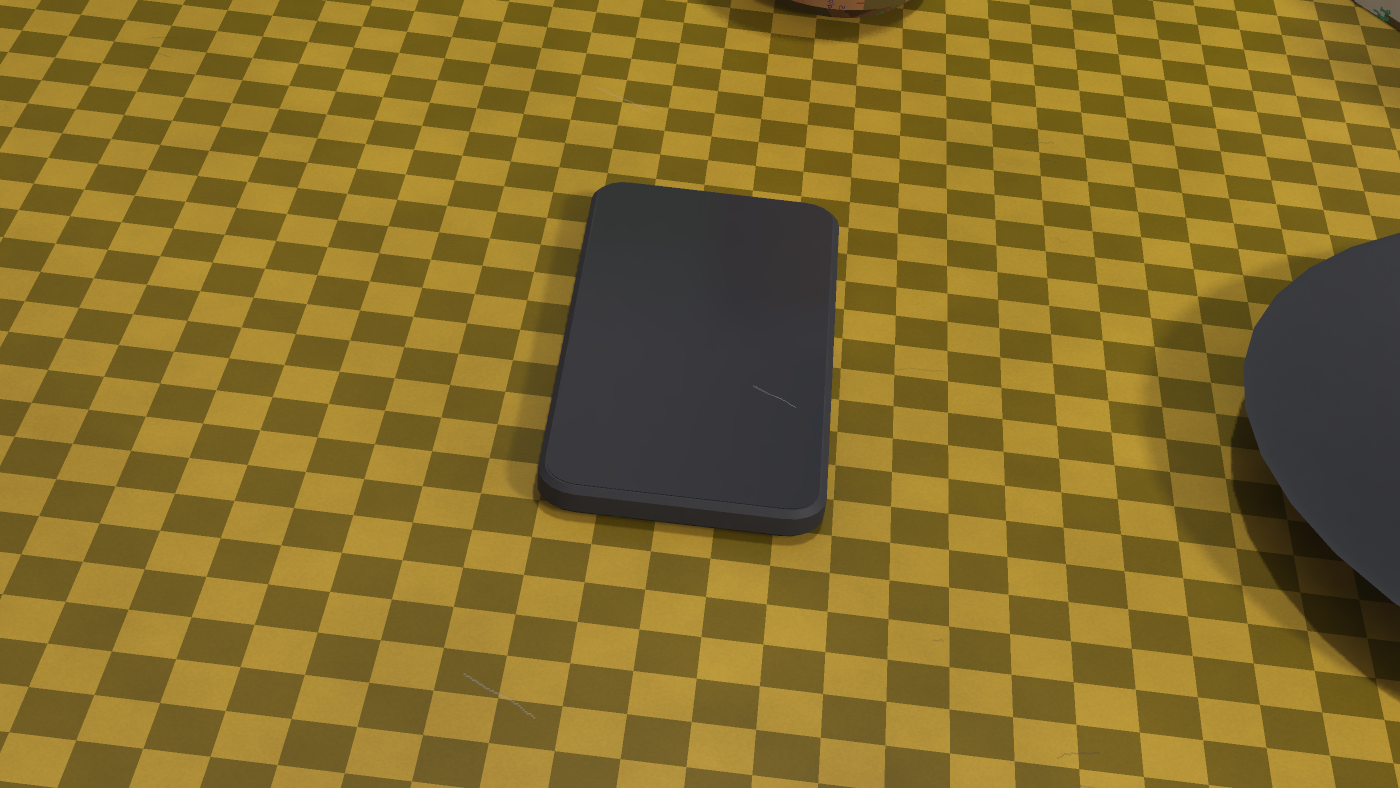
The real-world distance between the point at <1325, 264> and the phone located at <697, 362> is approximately 18 centimetres.
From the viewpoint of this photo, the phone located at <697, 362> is 66 centimetres away.
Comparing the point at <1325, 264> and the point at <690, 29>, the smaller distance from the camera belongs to the point at <1325, 264>.
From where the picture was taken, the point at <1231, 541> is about 63 centimetres away.
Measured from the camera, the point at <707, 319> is 68 centimetres away.
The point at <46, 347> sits 65 centimetres from the camera.
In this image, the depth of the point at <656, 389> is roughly 65 centimetres.
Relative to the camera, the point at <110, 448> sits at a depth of 62 centimetres.
